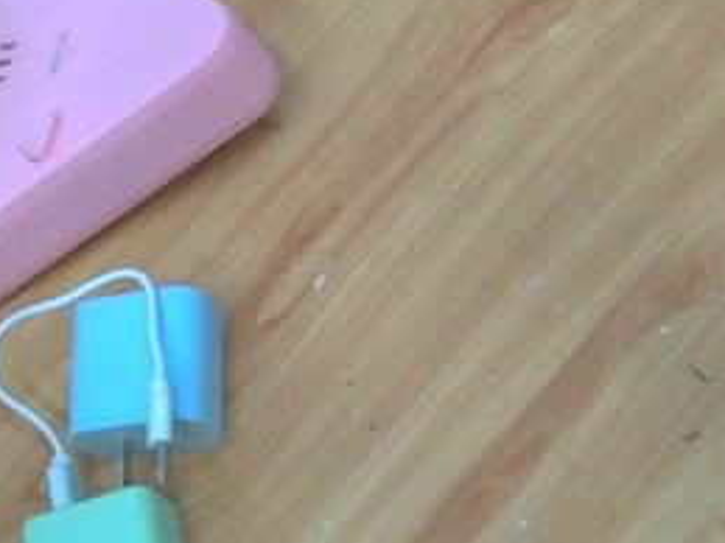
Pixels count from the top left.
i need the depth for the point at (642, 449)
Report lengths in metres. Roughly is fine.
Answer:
0.33 m
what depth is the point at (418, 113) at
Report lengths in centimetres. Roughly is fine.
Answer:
40 cm
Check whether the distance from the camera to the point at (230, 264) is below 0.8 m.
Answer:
yes
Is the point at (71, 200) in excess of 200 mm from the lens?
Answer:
yes
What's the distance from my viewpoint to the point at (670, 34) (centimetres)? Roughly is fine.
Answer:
38 cm
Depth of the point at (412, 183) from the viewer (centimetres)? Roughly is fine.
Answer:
39 cm
